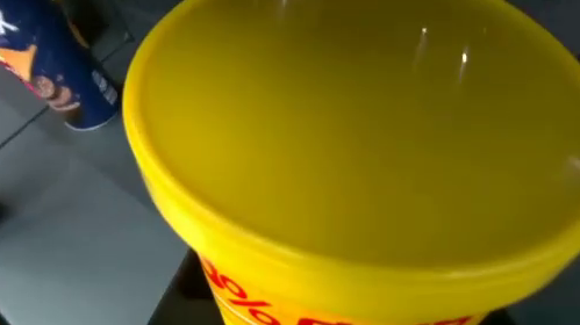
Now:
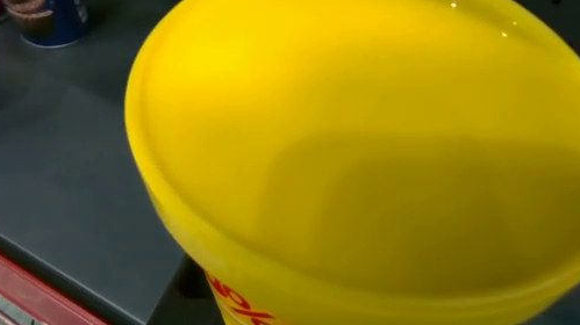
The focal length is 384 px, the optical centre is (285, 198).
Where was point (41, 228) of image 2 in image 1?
out of view
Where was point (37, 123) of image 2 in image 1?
[63, 213]
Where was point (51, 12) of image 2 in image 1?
[79, 103]
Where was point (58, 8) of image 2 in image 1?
[84, 99]
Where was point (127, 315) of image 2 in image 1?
out of view
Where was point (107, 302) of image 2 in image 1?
out of view
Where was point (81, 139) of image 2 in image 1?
[95, 233]
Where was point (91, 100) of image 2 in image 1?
[109, 188]
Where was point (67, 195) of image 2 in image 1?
[75, 294]
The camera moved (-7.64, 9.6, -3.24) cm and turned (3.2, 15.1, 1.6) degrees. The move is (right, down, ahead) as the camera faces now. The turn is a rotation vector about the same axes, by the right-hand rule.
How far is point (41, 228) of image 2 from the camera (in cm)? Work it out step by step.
Same point in image 1: out of view, so can't triangulate
Depth ≈ 25.3 cm
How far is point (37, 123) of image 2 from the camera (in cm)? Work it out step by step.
Same point in image 1: (63, 213)
Lens distortion: small
With the camera's turn undone = (63, 213) rotated by (-3.2, -15.1, -1.6) degrees = (-101, 250)
Parallax in x = -101 - 37 = -138 px
Pixels from centre = -101 - 285 = -386 px
Depth = (focal length * move right - pixels from centre * move ahead) / parallax = (384 * (-7.64) - (-386) * (-3.24)) / (-138) = (-2933.76 - 1250.64) / (-138) = -4184.4 / (-138) = 30.3 cm
